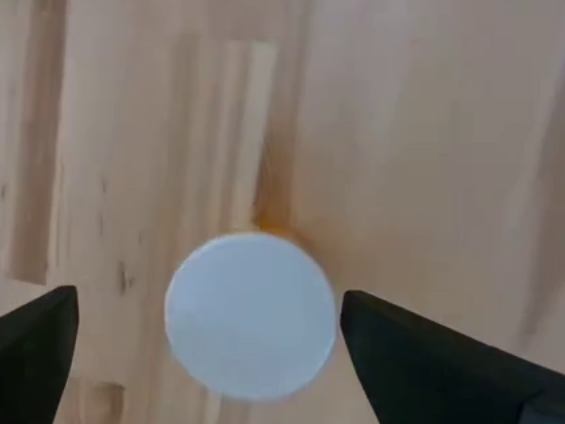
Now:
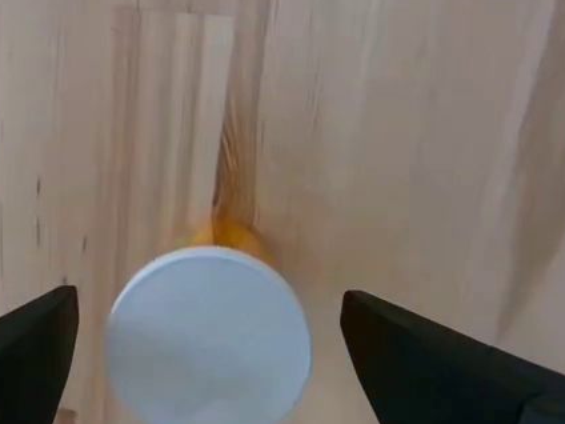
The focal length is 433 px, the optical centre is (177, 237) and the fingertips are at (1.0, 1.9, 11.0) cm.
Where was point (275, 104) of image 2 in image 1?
[310, 116]
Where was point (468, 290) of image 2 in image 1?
[491, 293]
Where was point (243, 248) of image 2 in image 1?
[280, 235]
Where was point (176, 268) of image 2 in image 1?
[220, 247]
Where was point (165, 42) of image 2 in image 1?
[217, 65]
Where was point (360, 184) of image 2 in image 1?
[389, 189]
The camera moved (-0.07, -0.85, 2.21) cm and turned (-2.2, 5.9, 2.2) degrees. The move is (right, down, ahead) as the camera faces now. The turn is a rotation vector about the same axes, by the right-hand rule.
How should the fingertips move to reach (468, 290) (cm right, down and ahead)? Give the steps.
Match in image 1: (491, 293)
Lens distortion: small
With the camera's turn undone = (491, 293) rotated by (2.2, -5.9, -2.2) degrees = (428, 263)
Shift in x = 428 − 468 = -40 px
Pixels from centre = 428 − 177 = 251 px
Depth = (focal length × move right − pixels from centre × move ahead) ÷ shift = (433 × (-0.07) − 251 × 2.21) ÷ (-40) = (-30.31 − 554.71) ÷ (-40) = -585.02 ÷ (-40) = 14.6 cm
Right of the camera = (x − centre x) × depth ÷ focal length = (468 − 177) × 14.6 ÷ 433 = 9.8 cm
Down from the camera = (y − centre y) × depth ÷ focal length = (290 − 237) × 14.6 ÷ 433 = 1.8 cm
From the fingertips = (right, down, depth) − fingertips = (9.8, 1.8, 14.6) − (1.0, 1.9, 11.0) = (8.8, -0.1, 3.6) cm
Would closing now pinch that exact spot? no
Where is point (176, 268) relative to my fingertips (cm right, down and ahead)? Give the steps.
Match in image 1: (220, 247)
Lens distortion: small
With the camera's turn undone = (220, 247) rotated by (2.2, -5.9, -2.2) degrees = (175, 230)
Shift in y = 230 − 268 = -38 px
Pixels from centre = 230 − 237 = -7 px
Depth = (focal length × move down − pixels from centre × move ahead) ÷ shift = (433 × (-0.85) − (-7) × 2.21) ÷ (-38) = (-368.05 − (-15.47)) ÷ (-38) = -352.58 ÷ (-38) = 9.3 cm
Right of the camera = (x − centre x) × depth ÷ focal length = (176 − 177) × 9.3 ÷ 433 = 0.0 cm
Down from the camera = (y − centre y) × depth ÷ focal length = (268 − 237) × 9.3 ÷ 433 = 0.7 cm
From the fingertips = (right, down, depth) − fingertips = (0.0, 0.7, 9.3) − (1.0, 1.9, 11.0) = (-1.0, -1.2, -1.7) cm
Would closing now pinch that exact spot? maybe
